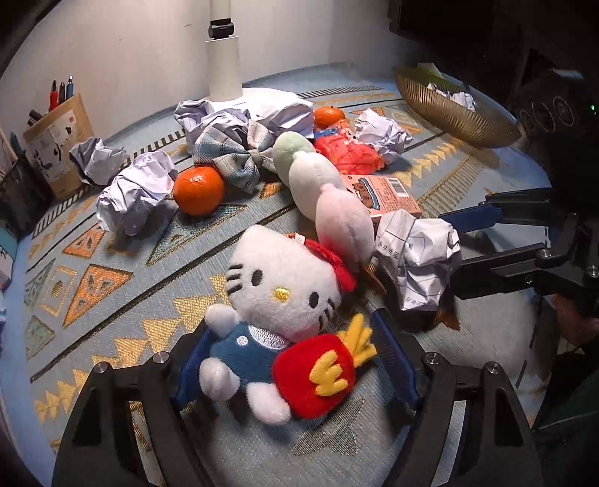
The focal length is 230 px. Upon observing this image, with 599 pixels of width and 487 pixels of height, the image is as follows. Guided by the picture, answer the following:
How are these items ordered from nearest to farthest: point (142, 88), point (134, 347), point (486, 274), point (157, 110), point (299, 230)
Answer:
1. point (486, 274)
2. point (134, 347)
3. point (299, 230)
4. point (142, 88)
5. point (157, 110)

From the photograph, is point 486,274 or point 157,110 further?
point 157,110

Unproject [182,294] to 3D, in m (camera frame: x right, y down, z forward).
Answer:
(-0.072, 0.028, 0.129)

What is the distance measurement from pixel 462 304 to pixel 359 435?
0.364 ft

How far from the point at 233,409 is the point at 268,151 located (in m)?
0.188

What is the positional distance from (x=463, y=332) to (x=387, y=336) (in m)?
0.078

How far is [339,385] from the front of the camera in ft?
0.266

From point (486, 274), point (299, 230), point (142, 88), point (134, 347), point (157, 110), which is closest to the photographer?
point (486, 274)

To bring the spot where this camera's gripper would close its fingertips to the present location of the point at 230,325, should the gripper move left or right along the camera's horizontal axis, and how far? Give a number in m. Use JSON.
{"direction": "left", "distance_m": 0.027}

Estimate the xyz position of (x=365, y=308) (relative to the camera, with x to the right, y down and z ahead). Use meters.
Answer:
(0.041, 0.034, 0.129)

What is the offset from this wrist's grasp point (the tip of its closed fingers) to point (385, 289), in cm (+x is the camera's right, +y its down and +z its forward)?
(5.5, -1.0, 0.4)

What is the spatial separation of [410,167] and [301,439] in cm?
25.5

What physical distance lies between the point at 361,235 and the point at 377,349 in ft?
0.181

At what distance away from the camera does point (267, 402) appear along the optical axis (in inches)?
2.84

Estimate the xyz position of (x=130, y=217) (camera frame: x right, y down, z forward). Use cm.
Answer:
(-12.0, -2.4, 13.4)

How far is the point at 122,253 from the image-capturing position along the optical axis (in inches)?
5.65

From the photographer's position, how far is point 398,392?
7.1 centimetres

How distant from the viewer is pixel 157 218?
164 millimetres

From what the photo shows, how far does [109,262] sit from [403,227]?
0.676 feet

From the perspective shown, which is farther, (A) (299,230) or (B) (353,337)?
(A) (299,230)

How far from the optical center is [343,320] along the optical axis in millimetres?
124

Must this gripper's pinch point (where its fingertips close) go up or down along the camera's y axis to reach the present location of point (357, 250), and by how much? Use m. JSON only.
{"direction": "up", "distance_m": 0.035}

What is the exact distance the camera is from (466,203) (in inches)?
7.51

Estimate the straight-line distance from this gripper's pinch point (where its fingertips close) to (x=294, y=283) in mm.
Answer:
43

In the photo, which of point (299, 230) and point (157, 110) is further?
point (157, 110)

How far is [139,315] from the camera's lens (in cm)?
11.8

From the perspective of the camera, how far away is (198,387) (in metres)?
0.072
